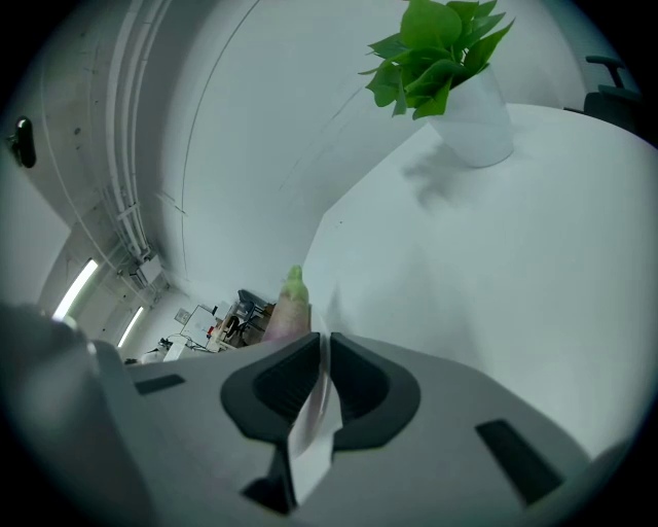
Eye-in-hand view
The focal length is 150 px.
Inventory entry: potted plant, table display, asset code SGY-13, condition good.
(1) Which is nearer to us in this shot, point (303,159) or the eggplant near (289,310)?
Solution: the eggplant near (289,310)
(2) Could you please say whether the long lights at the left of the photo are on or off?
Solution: The long lights are on.
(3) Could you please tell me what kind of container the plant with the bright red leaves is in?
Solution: A white pot, but the leaves are green.
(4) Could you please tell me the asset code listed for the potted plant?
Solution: SGY-13
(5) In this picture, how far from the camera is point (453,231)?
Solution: 12.6cm or so.
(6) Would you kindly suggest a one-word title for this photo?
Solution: Workspace
